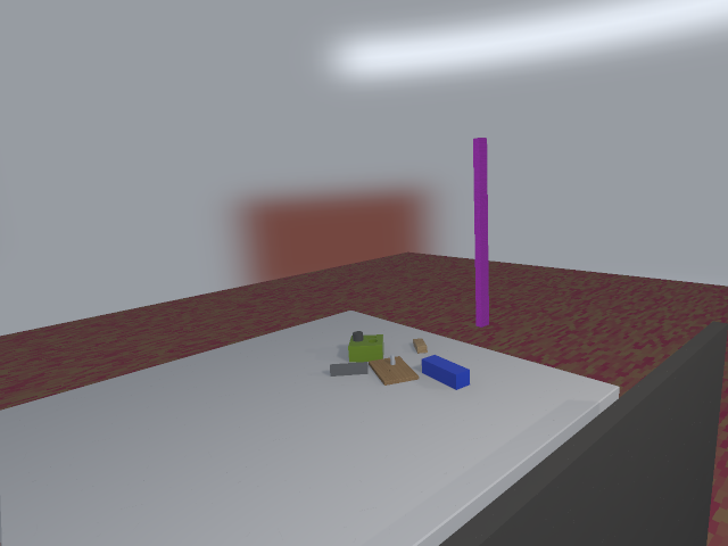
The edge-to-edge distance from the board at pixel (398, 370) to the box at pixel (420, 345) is 5.4 cm.
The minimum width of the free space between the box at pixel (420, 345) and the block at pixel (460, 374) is 9.6 cm.
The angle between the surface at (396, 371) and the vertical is 90°.
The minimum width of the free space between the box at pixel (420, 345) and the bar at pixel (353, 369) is 15.2 cm.
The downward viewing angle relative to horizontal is 11°.
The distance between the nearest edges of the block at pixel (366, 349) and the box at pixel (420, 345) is 7.7 cm.
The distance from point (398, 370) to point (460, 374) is 14.8 cm.
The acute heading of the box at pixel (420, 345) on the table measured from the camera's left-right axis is 86°.
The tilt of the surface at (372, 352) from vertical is 2°.
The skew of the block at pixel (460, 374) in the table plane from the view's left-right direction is 58°.
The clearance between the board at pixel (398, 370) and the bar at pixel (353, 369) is 1.3 cm.
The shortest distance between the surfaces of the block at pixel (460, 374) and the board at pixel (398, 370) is 1.8 cm.
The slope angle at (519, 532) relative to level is 90°.
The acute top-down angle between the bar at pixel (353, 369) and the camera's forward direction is 89°.
